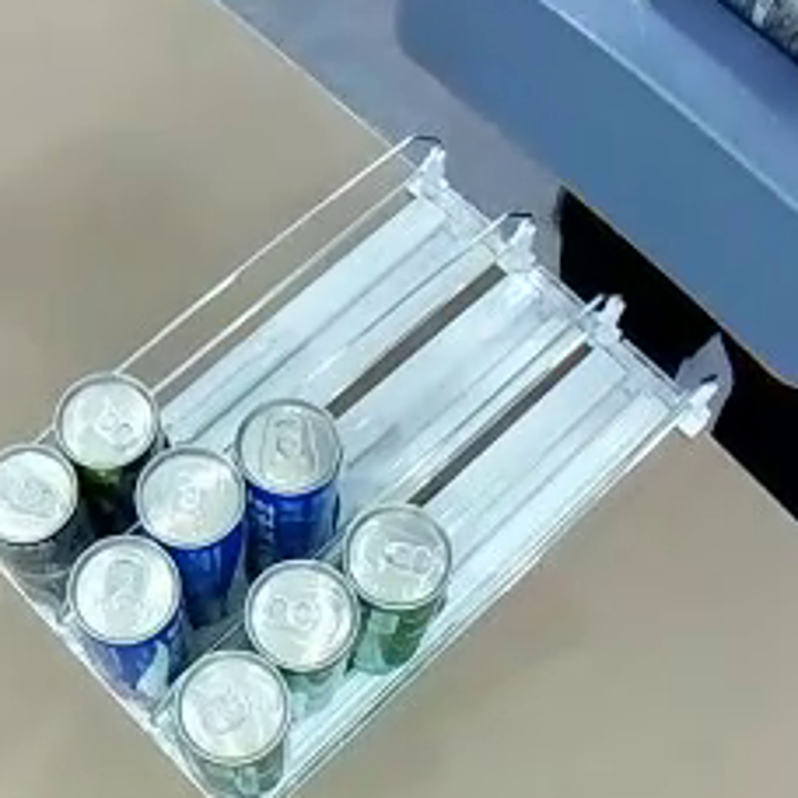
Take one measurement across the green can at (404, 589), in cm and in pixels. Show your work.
True size ≈ 4.2 cm
Endpoints: (355, 589), (446, 589)
Size in the image = 446 - 355 = 91 px
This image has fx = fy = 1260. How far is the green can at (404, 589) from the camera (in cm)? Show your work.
Depth = focal length * true size / size in the image = 1260 * 4.2 / 91 = 58.2 cm
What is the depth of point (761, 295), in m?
0.476
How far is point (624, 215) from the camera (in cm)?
51.1
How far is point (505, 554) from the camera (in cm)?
72.0
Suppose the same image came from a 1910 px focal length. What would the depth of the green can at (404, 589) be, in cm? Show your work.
Depth = focal length * true size / size in the image = 1910 * 4.2 / 91 = 88.2 cm
